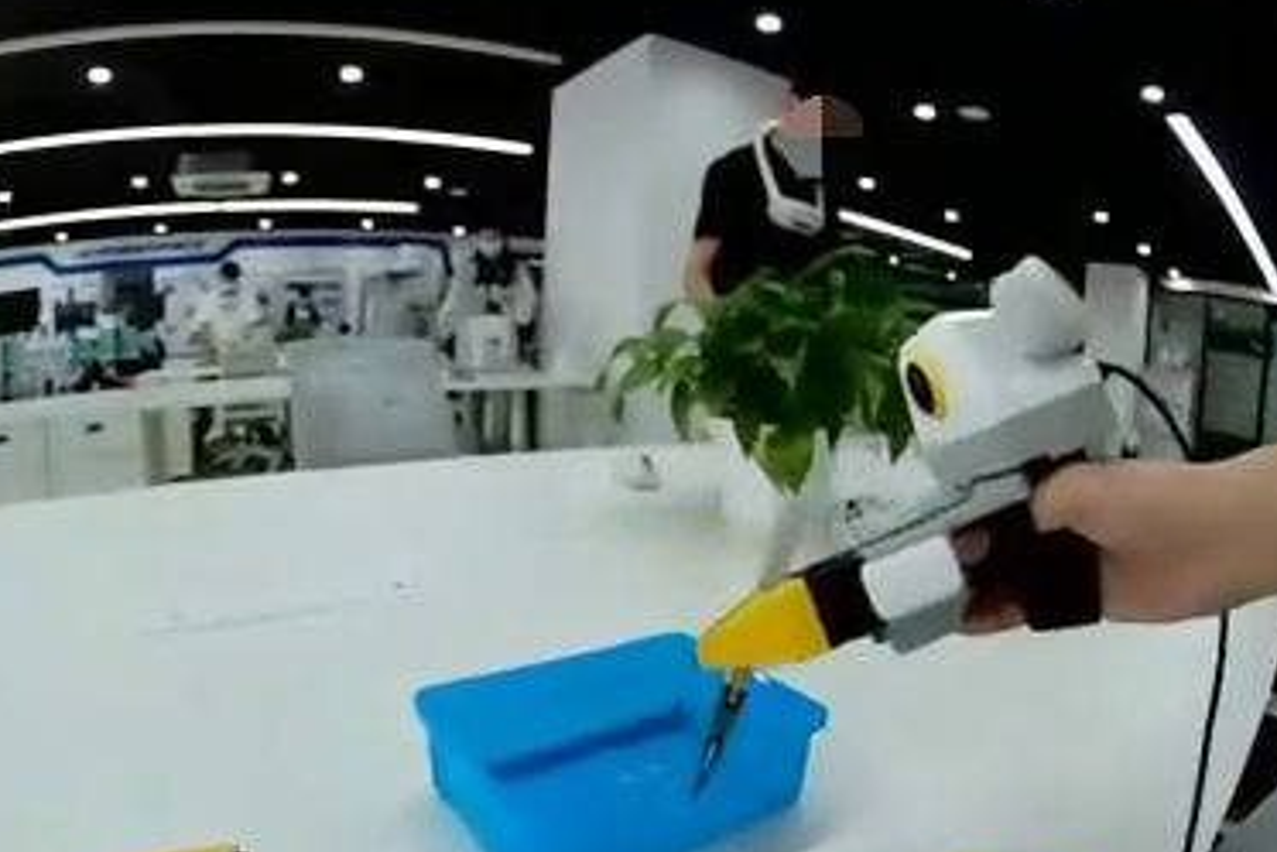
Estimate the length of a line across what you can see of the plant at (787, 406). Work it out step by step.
Real size ≈ 22.0 cm
Endpoints: (748, 282), (809, 475)
Size in pixels = √((809 - 748)² + (475 - 282)²) = 202 px
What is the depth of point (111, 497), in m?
0.879
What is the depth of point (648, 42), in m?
2.849
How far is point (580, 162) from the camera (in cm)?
343.7
